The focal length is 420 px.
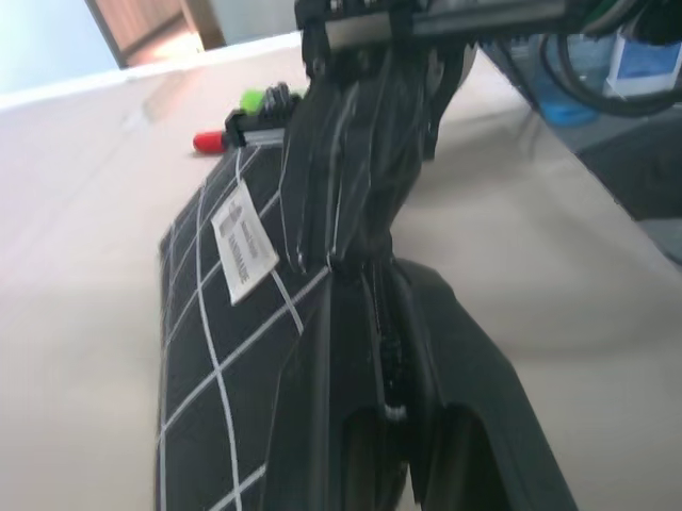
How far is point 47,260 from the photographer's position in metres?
0.33

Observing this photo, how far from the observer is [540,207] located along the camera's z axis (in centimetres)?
23.8

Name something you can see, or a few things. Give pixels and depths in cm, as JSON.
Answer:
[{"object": "small white label", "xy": [245, 243], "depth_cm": 16.0}]

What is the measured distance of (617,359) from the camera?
6.39 inches

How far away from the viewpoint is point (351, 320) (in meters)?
0.07

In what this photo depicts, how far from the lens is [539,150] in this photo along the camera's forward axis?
283 millimetres

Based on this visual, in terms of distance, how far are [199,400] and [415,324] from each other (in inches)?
3.82

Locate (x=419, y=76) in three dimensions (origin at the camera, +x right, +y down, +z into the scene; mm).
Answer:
(22, -52, 120)

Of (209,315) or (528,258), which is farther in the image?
(528,258)

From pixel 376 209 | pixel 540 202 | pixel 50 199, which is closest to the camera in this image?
pixel 376 209

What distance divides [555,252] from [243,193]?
15.4cm

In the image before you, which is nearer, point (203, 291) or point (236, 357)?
point (236, 357)

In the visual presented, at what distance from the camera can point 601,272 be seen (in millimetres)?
194

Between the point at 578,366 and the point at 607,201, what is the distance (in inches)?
4.42

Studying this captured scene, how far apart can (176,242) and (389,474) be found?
192mm

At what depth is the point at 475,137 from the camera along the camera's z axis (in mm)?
314

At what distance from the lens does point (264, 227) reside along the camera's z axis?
0.510ft

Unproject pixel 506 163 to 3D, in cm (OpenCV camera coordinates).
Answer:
(11.0, -6.2, 27.9)
